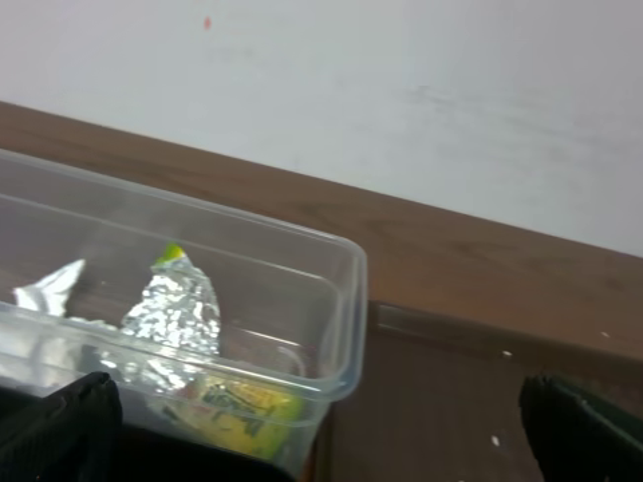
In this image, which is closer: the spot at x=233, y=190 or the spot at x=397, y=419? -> spot at x=397, y=419
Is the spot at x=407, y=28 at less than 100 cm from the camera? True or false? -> True.
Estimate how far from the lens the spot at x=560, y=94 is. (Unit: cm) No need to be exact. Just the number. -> 54
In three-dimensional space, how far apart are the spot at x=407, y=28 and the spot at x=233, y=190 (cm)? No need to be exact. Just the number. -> 29
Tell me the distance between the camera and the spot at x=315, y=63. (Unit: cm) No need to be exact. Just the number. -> 55
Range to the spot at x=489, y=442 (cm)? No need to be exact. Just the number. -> 29
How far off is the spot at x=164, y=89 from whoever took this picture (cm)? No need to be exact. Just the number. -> 59
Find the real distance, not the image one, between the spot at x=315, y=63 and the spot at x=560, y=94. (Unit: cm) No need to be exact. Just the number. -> 31
